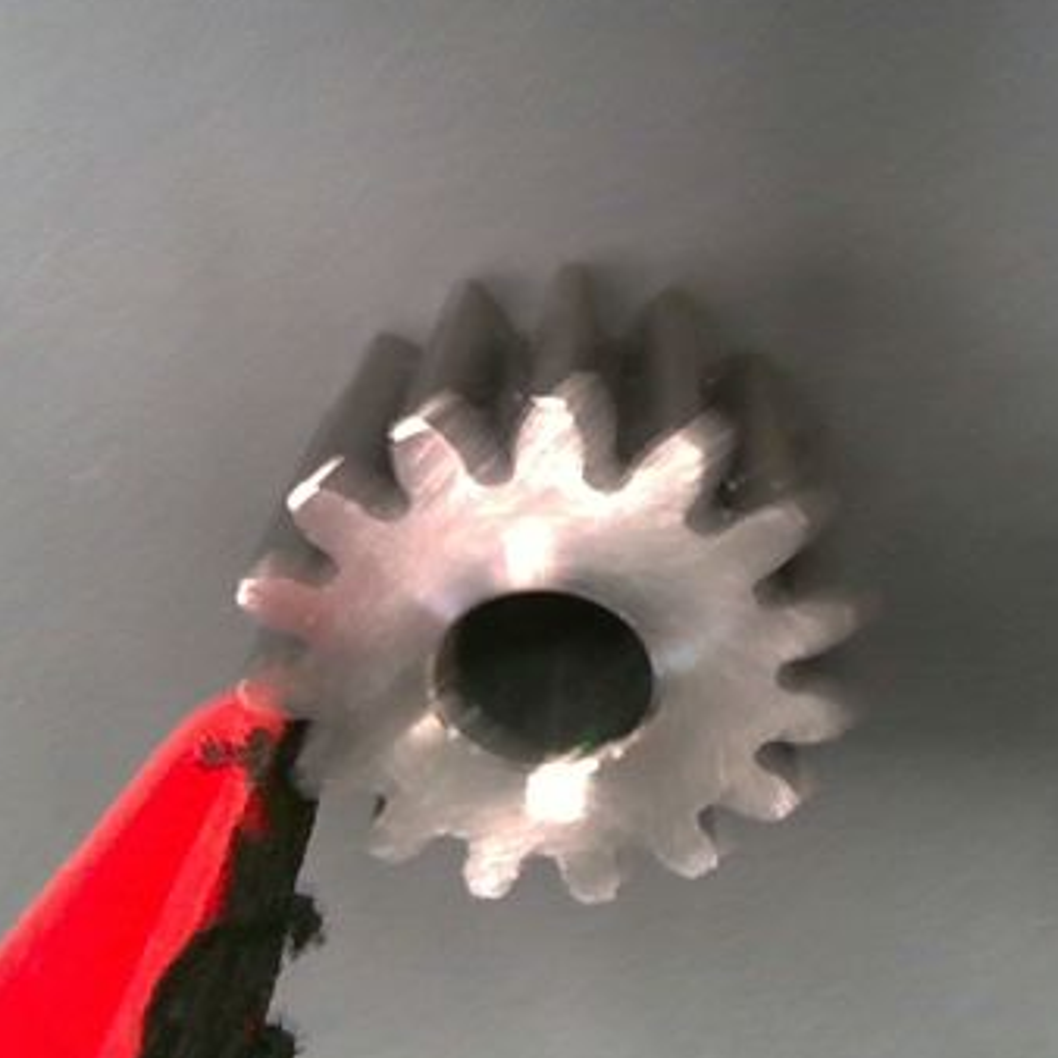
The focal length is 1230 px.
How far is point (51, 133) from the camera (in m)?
0.095
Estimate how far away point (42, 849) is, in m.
0.131
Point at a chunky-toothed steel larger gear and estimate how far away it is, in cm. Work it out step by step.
Position in the image: (464, 514)
Endpoints: (274, 698), (808, 497)
Span in pixels = √((808 − 274)² + (698 − 497)²) = 571 px
Actual span ≈ 4.2 cm
Depth = focal length × actual span ÷ span in pixels = 1230 × 4.2 ÷ 571 = 9.0 cm
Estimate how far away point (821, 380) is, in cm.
10.5
